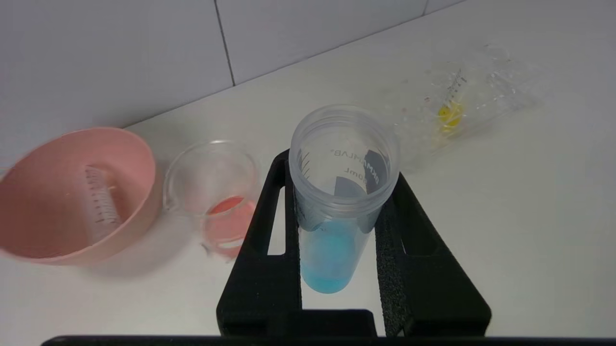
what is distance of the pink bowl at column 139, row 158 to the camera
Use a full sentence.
Seen from the camera, the pink bowl at column 139, row 158 lies at a depth of 342 millimeters.
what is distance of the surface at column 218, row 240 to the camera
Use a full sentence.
Seen from the camera, the surface at column 218, row 240 lies at a depth of 319 millimeters.
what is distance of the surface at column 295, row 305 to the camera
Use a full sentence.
Seen from the camera, the surface at column 295, row 305 lies at a depth of 68 millimeters.
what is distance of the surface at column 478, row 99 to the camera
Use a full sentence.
Seen from the camera, the surface at column 478, row 99 lies at a depth of 467 millimeters.
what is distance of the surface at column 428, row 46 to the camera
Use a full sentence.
Seen from the camera, the surface at column 428, row 46 lies at a depth of 543 millimeters.
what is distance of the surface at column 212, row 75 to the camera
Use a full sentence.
Seen from the camera, the surface at column 212, row 75 lies at a depth of 452 millimeters.
